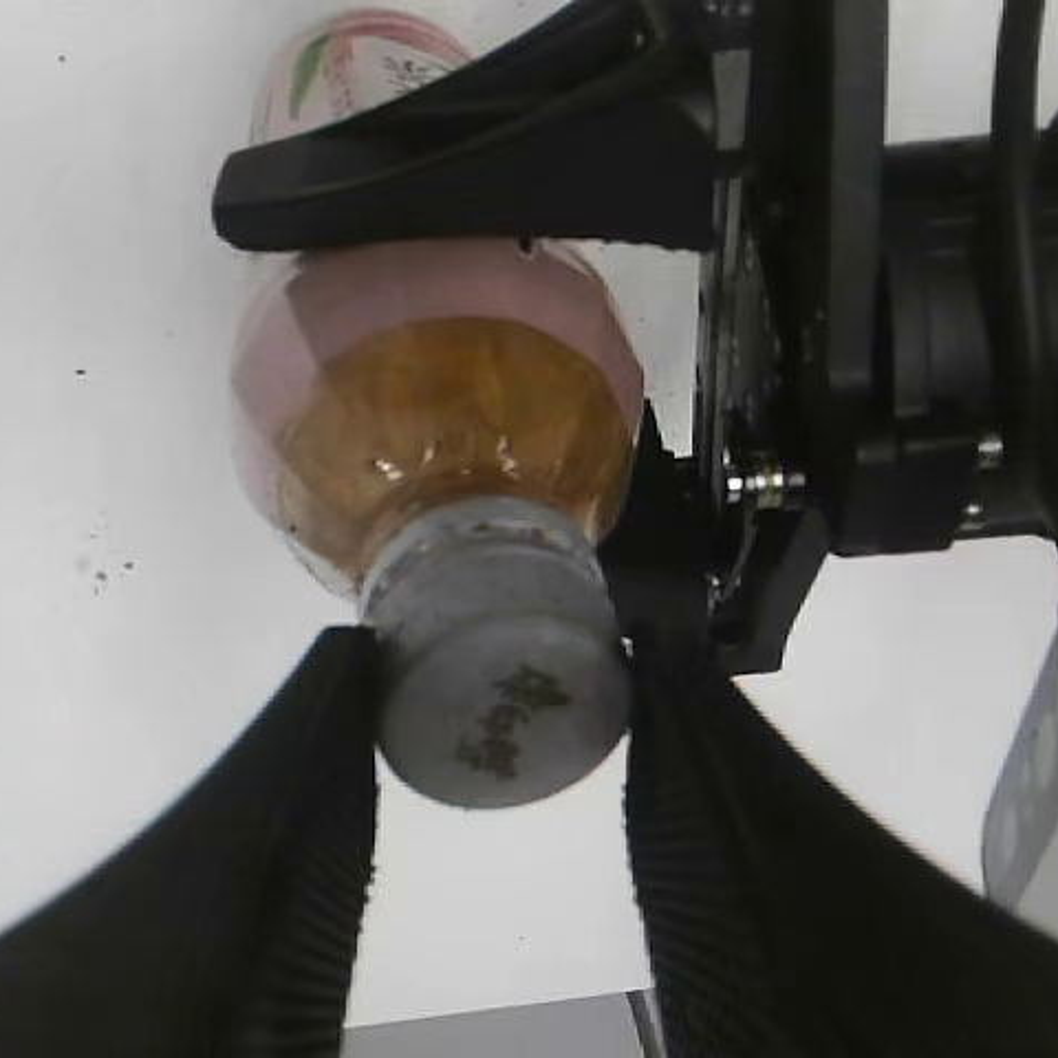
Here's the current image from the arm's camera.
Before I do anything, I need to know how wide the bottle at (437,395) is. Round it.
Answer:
5 centimetres
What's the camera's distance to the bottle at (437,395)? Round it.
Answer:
14 centimetres
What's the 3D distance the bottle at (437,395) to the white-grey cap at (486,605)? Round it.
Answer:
4 centimetres
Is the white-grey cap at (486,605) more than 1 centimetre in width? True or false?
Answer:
True
